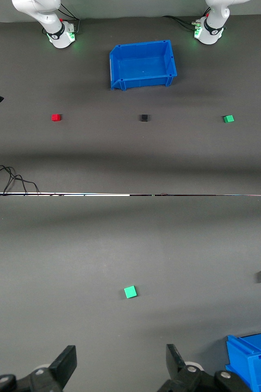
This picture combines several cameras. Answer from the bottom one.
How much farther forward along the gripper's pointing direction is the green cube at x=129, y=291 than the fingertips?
Looks like 39.3 centimetres.
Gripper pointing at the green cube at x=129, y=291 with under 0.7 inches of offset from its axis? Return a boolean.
false
